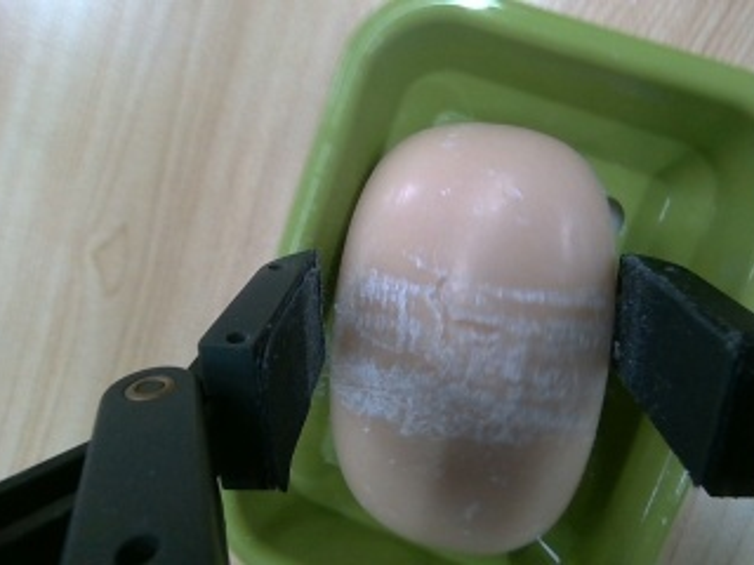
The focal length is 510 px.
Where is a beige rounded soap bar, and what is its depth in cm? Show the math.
Position in the image: (474, 307)
Edges: (336, 328), (608, 347)
Span in the image = sqrt((608 - 336)**2 + (347 - 328)**2) = 273 px
Physical span ~ 4.8 cm
Depth = focal length * physical span / span in the image = 510 * 4.8 / 273 = 9.0 cm
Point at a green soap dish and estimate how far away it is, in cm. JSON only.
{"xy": [689, 133], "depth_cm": 10.3}
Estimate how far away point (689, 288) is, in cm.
7.9
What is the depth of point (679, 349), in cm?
7.6
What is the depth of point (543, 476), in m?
0.087
